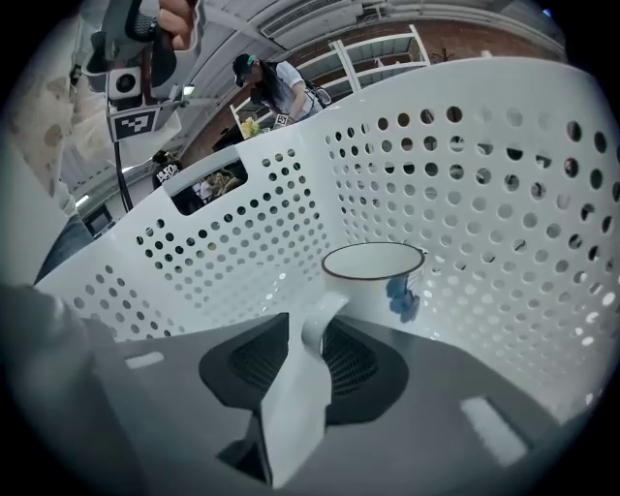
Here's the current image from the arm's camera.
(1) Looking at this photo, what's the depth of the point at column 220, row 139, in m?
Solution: 2.57 metres
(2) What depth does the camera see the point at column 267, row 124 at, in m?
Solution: 2.21 metres
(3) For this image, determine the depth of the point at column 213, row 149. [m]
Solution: 2.78 metres
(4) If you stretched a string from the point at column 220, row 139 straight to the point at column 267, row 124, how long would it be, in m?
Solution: 1.26 metres
